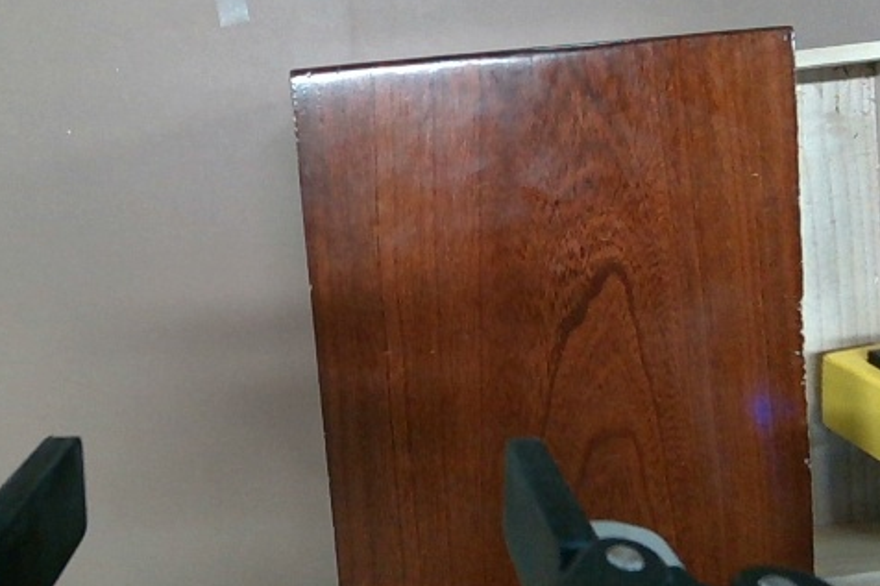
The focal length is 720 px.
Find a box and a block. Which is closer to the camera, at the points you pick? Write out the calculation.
Box: at (553, 318), depth ~ 37.2 cm
Block: at (873, 403), depth ~ 42.0 cm
Depths: 37.2 < 42.0
Answer: box
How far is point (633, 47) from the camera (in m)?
0.36
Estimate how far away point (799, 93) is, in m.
0.45
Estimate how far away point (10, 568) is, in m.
0.12
